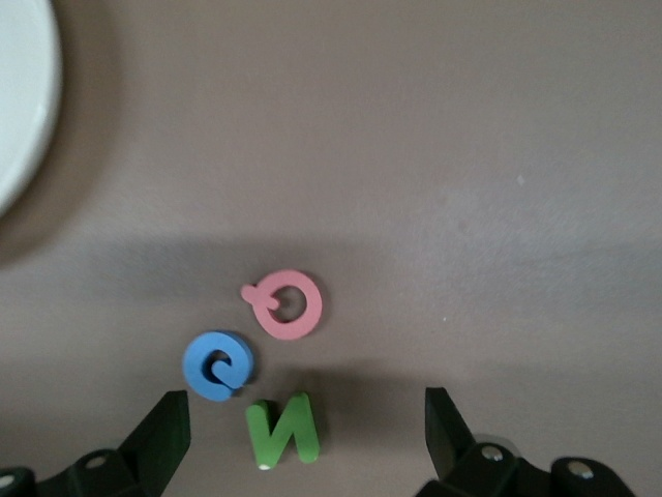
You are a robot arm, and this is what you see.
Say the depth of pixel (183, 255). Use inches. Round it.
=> 8 inches
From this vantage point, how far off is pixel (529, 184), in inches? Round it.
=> 8 inches
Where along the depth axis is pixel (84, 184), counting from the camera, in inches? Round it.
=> 8 inches
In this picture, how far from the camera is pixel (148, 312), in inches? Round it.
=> 8 inches
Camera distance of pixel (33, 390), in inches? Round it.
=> 8 inches
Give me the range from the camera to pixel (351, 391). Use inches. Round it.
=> 8 inches
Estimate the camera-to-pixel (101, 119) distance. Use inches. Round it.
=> 8 inches
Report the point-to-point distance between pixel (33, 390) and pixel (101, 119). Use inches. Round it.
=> 6 inches
